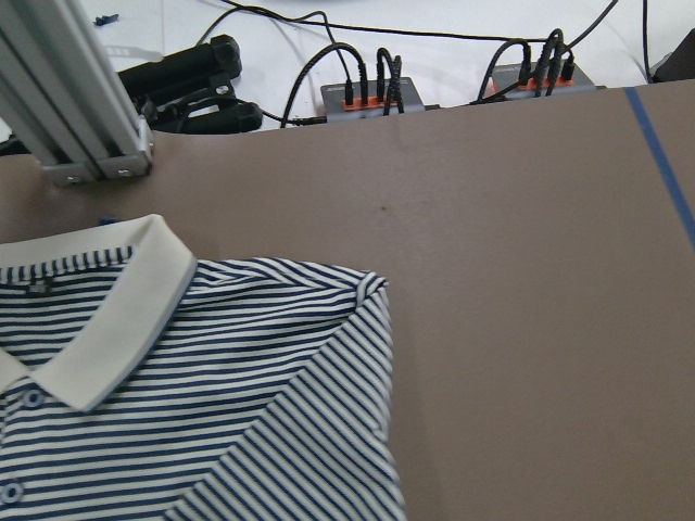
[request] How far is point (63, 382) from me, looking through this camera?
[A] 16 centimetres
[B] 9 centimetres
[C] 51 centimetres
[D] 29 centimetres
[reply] [D]
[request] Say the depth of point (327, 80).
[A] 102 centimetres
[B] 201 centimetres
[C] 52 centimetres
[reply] [C]
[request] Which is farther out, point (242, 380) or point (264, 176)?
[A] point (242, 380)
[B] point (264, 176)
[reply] [B]
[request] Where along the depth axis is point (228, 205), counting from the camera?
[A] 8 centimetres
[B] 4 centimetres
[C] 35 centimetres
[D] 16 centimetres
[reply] [C]
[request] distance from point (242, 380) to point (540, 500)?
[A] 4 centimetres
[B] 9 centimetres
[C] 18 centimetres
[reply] [C]
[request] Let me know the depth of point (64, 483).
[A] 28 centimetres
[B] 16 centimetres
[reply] [A]
